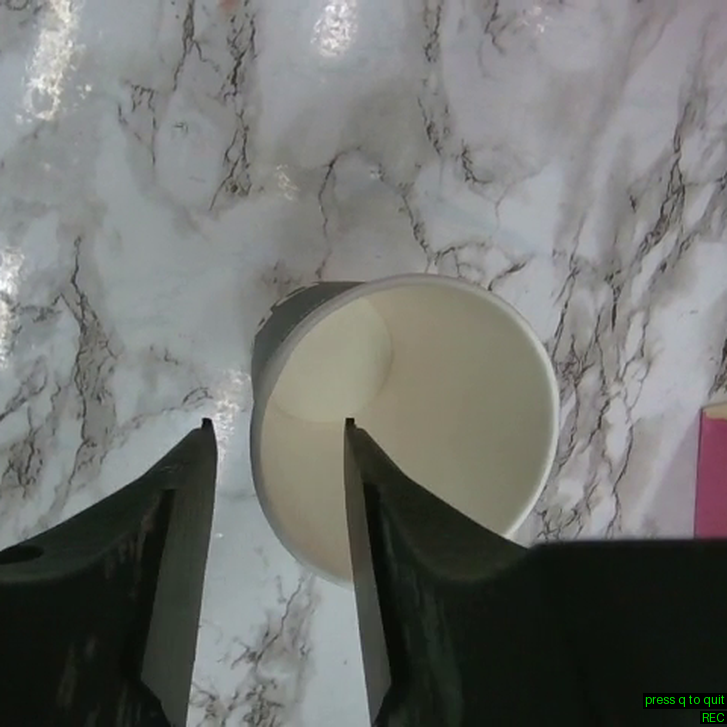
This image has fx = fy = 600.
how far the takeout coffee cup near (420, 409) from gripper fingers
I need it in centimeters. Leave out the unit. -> 9.2
